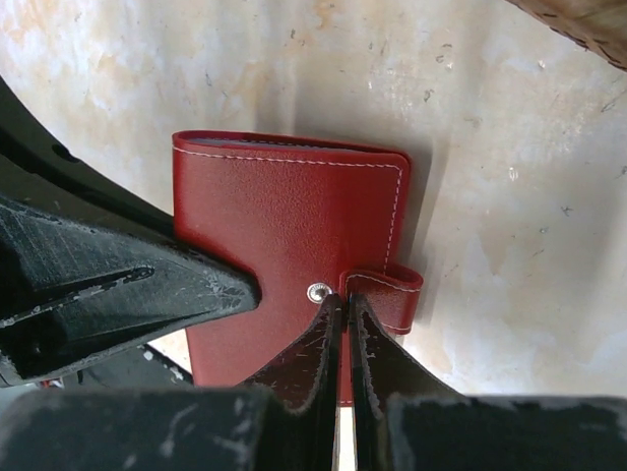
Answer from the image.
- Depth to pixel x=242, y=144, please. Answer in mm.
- Looks like 136 mm.
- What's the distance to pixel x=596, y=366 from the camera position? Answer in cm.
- Roughly 12.4 cm.
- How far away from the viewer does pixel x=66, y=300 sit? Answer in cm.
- 14.9 cm, roughly.
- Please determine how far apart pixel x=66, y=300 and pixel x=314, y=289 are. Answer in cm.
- Roughly 8.0 cm.
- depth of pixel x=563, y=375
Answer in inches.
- Pixel x=563, y=375 sits about 5.1 in away.
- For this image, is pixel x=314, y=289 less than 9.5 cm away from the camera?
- No.
